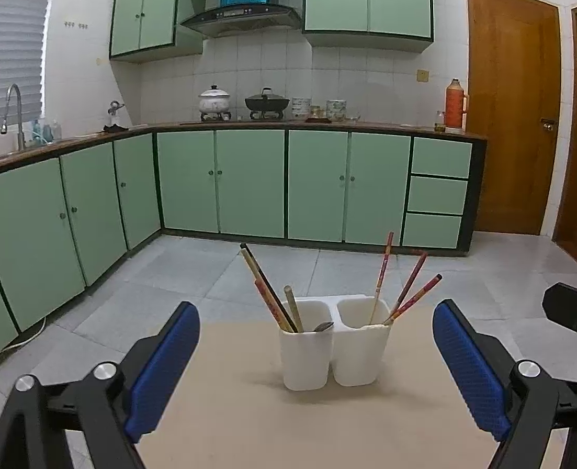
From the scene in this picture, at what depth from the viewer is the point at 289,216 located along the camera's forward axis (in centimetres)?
201.4

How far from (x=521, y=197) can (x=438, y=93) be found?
3.676 ft

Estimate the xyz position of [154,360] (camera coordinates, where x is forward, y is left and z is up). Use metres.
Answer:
(0.094, 0.045, -0.042)

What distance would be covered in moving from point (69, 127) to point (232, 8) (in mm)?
1345

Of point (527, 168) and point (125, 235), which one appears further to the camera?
point (527, 168)

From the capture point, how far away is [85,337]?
3.833ft

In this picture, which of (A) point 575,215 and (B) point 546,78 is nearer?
(B) point 546,78

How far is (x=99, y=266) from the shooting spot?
61.04 inches

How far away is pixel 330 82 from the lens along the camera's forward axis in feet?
6.99

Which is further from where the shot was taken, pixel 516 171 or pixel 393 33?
pixel 516 171

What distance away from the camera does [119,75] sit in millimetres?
2108

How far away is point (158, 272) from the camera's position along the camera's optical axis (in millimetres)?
1743

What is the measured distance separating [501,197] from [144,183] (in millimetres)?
2685

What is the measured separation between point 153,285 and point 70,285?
1.534 feet

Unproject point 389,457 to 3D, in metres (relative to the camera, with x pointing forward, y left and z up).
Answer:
(0.315, -0.117, -0.281)

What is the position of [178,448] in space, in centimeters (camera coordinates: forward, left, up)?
(32.8, 14.7, -27.6)

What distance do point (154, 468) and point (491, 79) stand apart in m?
2.70

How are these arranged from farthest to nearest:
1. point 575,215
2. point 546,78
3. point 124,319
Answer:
point 575,215
point 546,78
point 124,319

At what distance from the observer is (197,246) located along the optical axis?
209.4cm

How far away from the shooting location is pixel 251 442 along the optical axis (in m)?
0.35

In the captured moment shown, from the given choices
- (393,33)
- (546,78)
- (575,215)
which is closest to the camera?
(393,33)

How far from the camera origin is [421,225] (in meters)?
1.85

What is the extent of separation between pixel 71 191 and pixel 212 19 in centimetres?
135.8
